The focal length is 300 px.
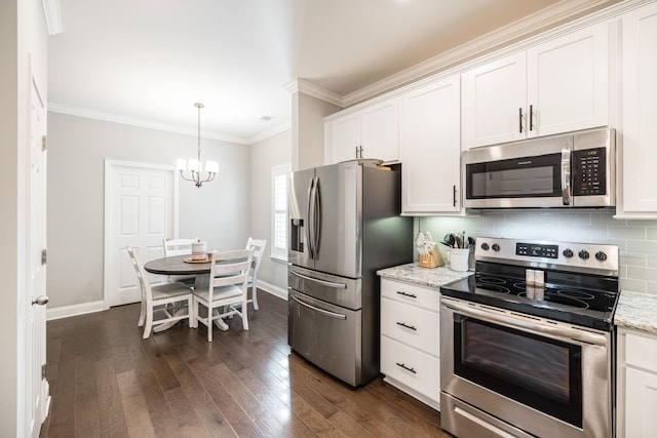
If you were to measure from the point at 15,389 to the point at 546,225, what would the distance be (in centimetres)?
297

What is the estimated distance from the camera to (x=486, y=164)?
6.75 feet

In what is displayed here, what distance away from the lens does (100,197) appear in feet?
13.8

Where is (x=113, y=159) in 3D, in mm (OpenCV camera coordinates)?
(-3115, -862, 4312)

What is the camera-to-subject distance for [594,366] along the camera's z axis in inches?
54.6

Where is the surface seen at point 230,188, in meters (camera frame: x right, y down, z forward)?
(-1.82, -0.57, 5.54)

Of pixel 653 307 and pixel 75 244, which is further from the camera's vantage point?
pixel 75 244

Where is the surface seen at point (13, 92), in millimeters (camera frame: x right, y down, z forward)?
(-1252, -502, 1185)

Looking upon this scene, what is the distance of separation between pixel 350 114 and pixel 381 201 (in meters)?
1.10

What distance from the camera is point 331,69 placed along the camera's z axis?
294cm

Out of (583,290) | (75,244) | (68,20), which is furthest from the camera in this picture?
(75,244)

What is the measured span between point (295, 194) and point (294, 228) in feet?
1.08

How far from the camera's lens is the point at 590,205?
5.41 feet

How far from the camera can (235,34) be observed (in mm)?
2395

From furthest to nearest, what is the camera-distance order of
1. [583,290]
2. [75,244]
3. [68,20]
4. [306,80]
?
1. [75,244]
2. [306,80]
3. [68,20]
4. [583,290]

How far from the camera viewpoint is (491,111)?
81.5 inches

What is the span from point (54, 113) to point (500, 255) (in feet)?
17.6

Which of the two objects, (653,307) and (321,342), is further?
(321,342)

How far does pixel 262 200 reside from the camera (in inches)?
213

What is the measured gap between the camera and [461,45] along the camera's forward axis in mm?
2521

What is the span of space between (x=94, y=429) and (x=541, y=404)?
2.67m

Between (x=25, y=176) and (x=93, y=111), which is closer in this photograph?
(x=25, y=176)

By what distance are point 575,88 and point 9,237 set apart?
2.89 meters
